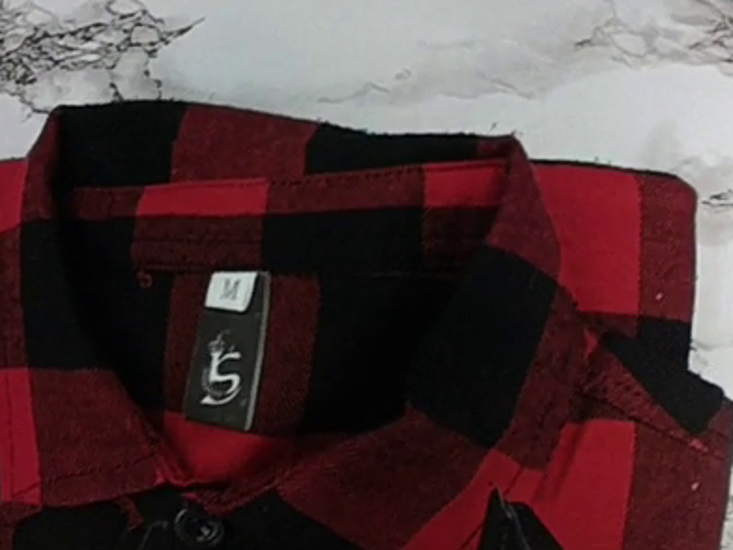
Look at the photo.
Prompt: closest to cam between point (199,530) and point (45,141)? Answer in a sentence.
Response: It's point (199,530).

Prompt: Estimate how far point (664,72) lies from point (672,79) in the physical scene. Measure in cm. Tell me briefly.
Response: Just about 0.4 cm.

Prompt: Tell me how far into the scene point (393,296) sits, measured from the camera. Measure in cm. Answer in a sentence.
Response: Point (393,296) sits about 14.6 cm away.

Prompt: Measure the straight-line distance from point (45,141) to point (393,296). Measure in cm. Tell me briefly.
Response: Somewhere around 10.4 cm.

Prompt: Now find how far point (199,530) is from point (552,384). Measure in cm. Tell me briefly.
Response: About 8.7 cm, straight-line.

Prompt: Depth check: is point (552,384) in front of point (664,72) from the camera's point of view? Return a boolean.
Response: true

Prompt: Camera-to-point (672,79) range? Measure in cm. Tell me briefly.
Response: Approximately 19.0 cm.

